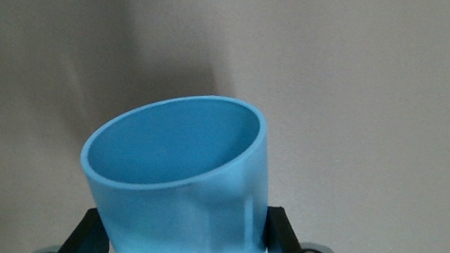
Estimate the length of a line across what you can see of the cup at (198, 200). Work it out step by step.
Physical span ≈ 6.6 cm
Endpoints: (95, 200), (267, 200)
Span in the image = 267 − 95 = 172 px
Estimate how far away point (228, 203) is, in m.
0.12
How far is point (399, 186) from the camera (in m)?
0.22
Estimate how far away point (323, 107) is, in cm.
20.8
